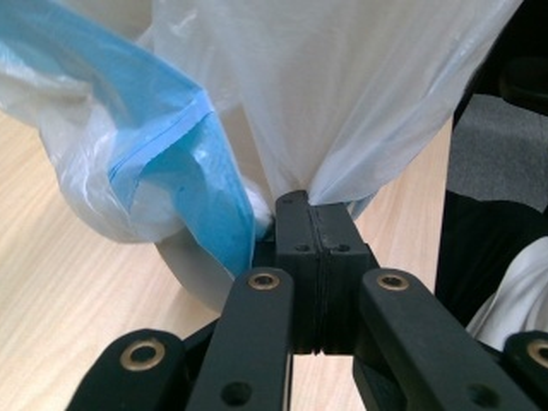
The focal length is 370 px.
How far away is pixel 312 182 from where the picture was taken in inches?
5.24

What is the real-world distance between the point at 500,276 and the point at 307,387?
0.264m

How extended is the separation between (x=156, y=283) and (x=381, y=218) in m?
0.213

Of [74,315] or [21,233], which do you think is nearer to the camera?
[74,315]

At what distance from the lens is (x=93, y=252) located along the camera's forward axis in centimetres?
31.9

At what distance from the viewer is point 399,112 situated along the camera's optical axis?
0.116 metres

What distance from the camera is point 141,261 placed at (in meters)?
0.317

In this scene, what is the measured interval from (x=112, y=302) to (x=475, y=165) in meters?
1.297

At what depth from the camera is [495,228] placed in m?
0.429

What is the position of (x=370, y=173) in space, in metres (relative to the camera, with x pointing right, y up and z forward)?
(0.034, 0.011, 0.129)

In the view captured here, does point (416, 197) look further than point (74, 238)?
Yes

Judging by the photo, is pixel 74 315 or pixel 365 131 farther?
pixel 74 315

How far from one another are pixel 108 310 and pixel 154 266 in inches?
1.93

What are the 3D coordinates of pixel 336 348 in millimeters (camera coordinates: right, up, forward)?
(15, -34, 88)

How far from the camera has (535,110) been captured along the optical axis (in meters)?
0.402

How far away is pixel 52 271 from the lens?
0.306 meters

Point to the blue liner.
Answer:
(196, 172)

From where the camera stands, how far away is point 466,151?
1.310m
